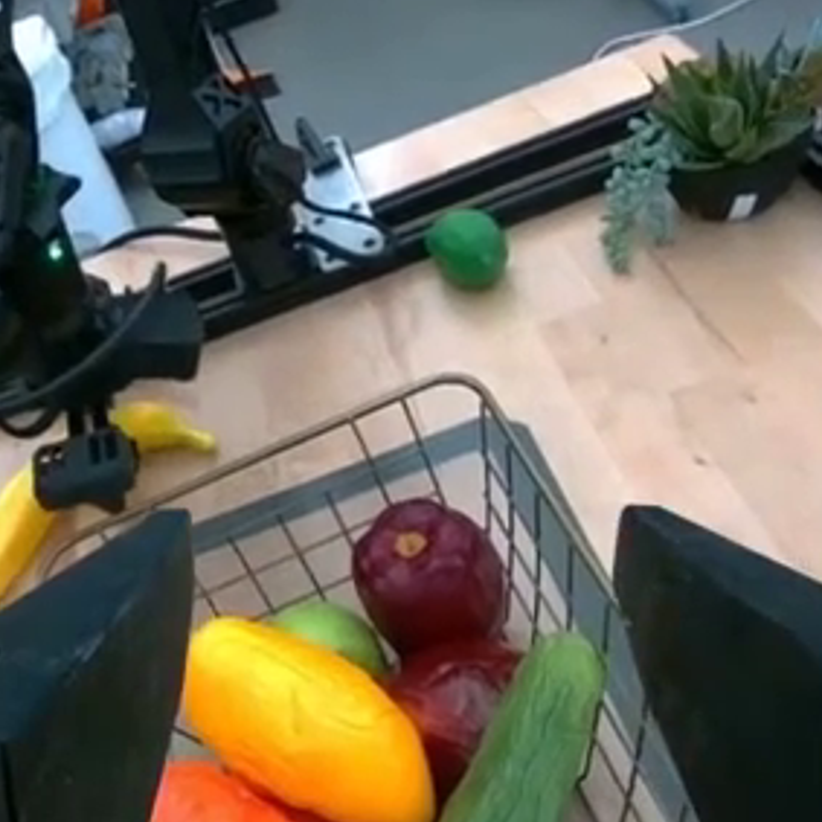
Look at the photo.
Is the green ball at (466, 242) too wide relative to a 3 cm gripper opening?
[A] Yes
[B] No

A

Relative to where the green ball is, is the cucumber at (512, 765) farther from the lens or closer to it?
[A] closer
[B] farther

A

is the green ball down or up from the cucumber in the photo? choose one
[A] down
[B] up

B

